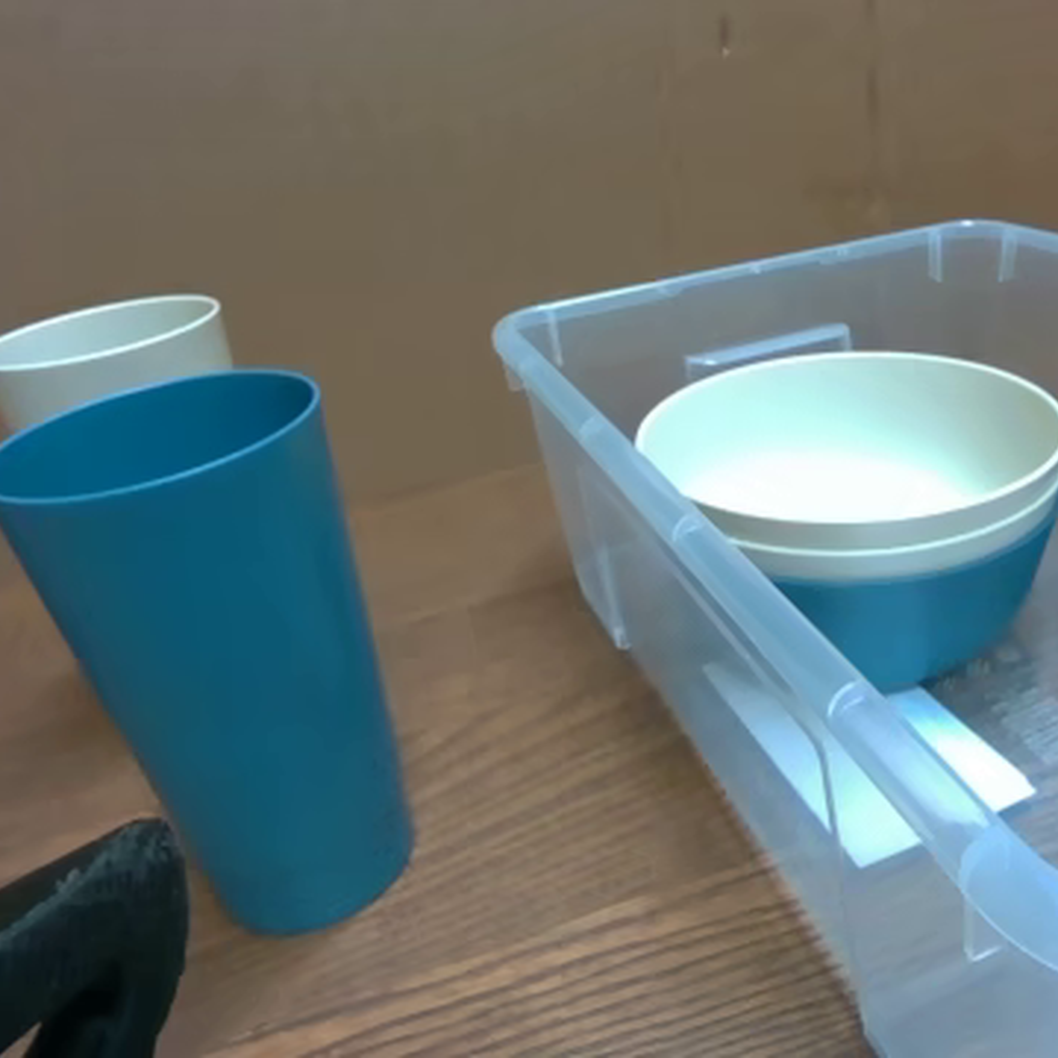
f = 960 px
How wide is the dark blue tall cup at <163, 498> from the gripper's point of view, in millimetres? A rough figure will do. 76 millimeters
Find the distance between the dark blue tall cup at <163, 498> and the camera. (Unit: millimetres) A rough figure will do. The dark blue tall cup at <163, 498> sits about 229 millimeters away.
How big is the dark blue tall cup at <163, 498> along its longest side, in millimetres? A rough figure will do. Roughly 178 millimeters at its longest.
